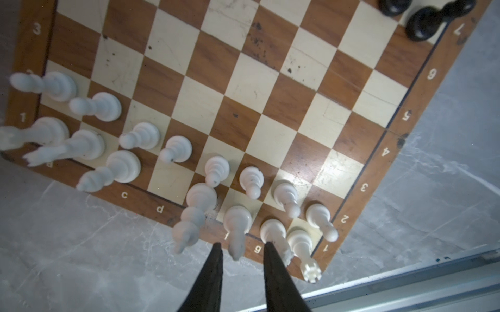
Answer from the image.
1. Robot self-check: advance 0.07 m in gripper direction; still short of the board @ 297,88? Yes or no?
no
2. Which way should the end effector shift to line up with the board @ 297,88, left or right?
right
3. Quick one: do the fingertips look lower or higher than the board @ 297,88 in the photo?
lower
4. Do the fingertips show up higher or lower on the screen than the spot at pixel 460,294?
higher
